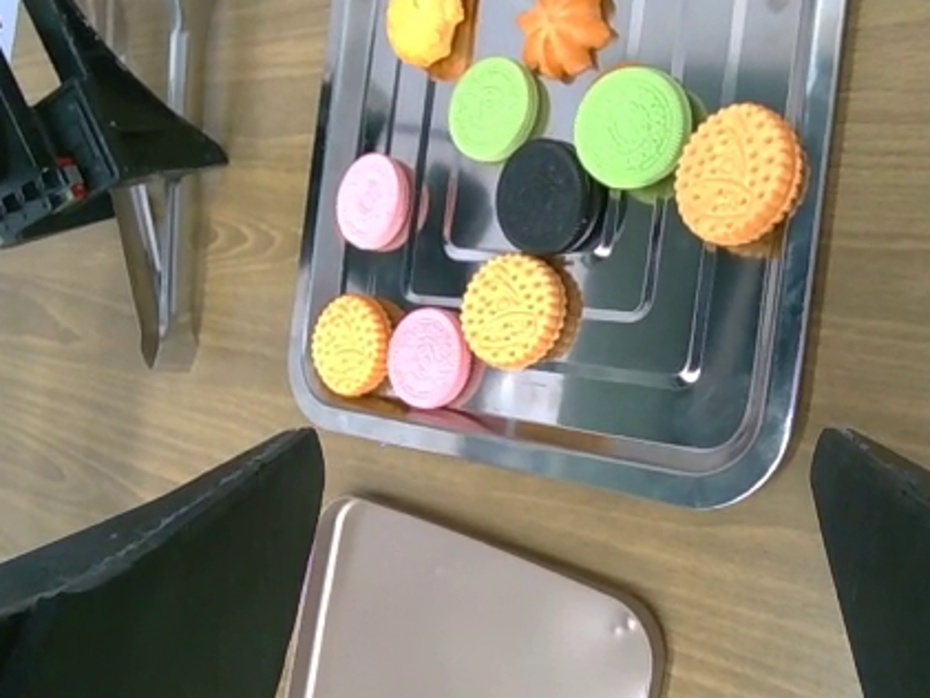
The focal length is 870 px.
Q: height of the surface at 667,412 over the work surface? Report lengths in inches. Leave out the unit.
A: 0.0
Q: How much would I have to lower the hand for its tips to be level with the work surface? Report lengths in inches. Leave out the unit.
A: 6.5
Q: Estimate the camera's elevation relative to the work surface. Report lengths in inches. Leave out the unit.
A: 11.4
